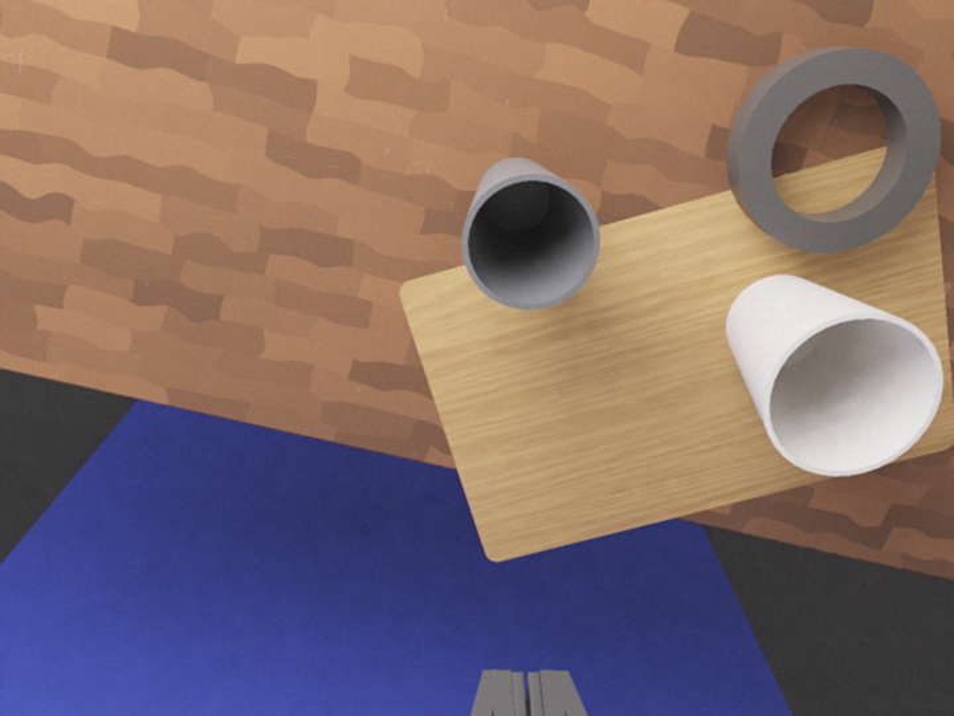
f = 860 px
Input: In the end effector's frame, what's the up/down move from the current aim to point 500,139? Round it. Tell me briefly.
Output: Go 3 centimeters up.
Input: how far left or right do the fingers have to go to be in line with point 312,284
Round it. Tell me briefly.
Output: My estimate is 11 centimeters left.
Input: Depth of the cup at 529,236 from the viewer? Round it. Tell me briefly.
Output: Somewhere near 50 centimeters.
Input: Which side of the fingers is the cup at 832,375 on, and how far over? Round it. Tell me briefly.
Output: 21 centimeters right, more or less.
